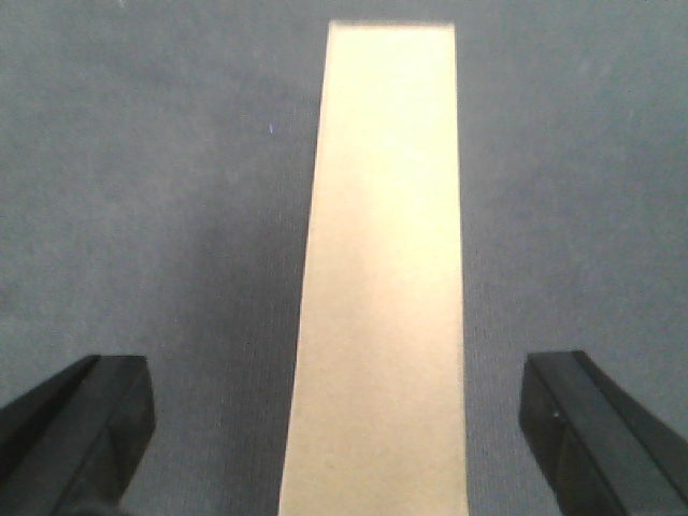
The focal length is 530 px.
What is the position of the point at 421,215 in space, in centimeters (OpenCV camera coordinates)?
(3.1, -0.7, 19.4)

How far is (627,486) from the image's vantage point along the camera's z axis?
76 millimetres

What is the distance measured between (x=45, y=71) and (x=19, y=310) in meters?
0.182

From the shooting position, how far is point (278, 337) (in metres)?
0.314

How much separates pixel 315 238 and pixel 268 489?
0.539 feet

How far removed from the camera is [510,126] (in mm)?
375

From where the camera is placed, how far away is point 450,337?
176 mm

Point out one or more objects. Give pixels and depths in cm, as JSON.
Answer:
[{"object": "package", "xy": [382, 280], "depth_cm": 18.5}]

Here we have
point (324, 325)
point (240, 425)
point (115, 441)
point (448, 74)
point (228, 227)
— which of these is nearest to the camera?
point (115, 441)

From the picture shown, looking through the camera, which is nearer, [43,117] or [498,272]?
[498,272]

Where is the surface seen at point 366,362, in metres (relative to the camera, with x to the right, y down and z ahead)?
(0.009, 0.041, 0.173)

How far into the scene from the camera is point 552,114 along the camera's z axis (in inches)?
14.94

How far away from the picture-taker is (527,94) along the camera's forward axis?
0.387 meters

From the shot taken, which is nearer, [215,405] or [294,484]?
[294,484]

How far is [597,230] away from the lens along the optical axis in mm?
343

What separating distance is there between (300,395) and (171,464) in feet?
0.525

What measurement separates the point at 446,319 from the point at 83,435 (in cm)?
12.0

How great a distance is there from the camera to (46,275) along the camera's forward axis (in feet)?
1.082
